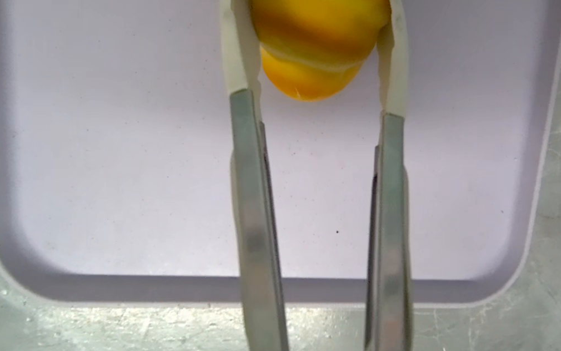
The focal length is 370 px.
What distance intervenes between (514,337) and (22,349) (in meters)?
0.273

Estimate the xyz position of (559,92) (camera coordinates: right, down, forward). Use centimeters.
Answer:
(15.9, -4.5, 19.5)

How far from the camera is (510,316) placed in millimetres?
218

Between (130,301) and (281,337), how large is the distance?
0.471ft

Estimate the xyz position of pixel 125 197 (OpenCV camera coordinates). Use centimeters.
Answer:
(-7.3, 0.9, 19.2)

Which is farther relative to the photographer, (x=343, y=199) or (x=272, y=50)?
(x=343, y=199)

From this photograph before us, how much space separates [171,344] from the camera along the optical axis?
211mm

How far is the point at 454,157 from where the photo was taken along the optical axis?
195 mm

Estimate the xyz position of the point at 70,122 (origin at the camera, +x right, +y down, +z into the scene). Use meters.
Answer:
(-0.095, -0.024, 0.184)

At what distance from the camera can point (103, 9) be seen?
176 millimetres

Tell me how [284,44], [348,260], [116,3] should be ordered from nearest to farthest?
[284,44] → [116,3] → [348,260]

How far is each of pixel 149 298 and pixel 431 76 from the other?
6.97 inches

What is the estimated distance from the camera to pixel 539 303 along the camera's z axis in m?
0.217

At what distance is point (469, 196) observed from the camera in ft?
0.656

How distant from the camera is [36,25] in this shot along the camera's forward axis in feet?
0.577

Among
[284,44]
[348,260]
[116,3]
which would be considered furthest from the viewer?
[348,260]

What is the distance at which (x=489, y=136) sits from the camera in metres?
0.194

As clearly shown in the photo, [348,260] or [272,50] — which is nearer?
[272,50]

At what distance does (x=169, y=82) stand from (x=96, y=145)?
44 mm

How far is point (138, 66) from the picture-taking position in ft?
0.592

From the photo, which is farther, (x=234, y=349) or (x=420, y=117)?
(x=234, y=349)

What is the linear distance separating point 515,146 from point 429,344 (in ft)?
0.392

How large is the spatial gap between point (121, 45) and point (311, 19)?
0.095 meters
